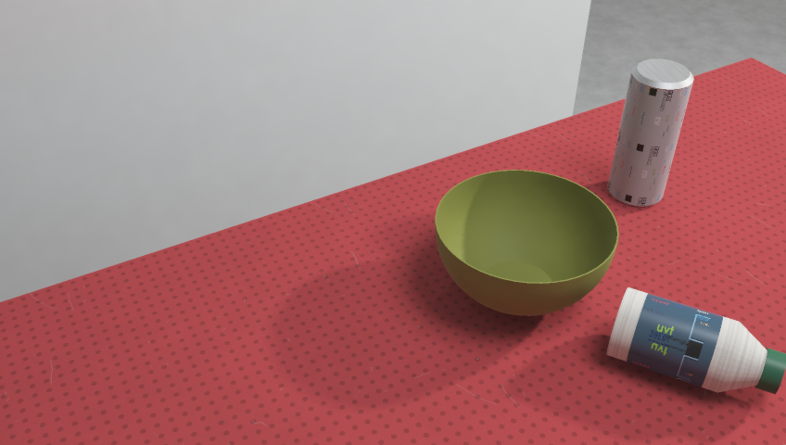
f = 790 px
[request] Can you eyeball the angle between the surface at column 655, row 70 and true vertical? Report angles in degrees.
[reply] 90 degrees
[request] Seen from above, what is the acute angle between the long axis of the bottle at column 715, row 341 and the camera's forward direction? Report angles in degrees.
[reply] 63 degrees
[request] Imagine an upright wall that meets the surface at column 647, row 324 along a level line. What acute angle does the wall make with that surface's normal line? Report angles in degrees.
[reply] 36 degrees
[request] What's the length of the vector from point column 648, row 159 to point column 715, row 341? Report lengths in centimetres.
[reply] 21.7 cm
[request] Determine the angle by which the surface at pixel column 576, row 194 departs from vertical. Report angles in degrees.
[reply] 4 degrees
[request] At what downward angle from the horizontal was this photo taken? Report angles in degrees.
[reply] 39 degrees
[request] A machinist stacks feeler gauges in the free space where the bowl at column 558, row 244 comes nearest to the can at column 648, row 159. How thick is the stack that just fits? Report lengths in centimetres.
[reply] 9.0 cm
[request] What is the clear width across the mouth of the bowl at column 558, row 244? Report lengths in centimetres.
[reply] 14.2 cm
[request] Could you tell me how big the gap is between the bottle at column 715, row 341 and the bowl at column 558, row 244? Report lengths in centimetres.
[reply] 2.0 cm
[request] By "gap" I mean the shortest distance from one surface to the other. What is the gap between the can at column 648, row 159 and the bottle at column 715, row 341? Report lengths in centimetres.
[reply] 15.8 cm
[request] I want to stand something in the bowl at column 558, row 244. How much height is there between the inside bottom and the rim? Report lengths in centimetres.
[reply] 7.0 cm
